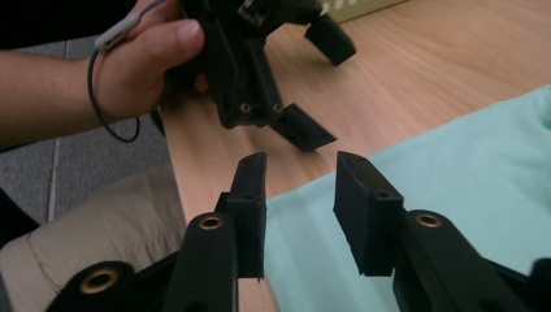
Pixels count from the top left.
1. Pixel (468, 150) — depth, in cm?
18.5 cm
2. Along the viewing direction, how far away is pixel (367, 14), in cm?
28.4 cm
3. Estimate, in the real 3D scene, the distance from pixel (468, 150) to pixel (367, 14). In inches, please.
6.8 in
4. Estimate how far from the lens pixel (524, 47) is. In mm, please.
235 mm
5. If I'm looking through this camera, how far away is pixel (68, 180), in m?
1.073 m
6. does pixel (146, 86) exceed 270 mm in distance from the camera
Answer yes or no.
No
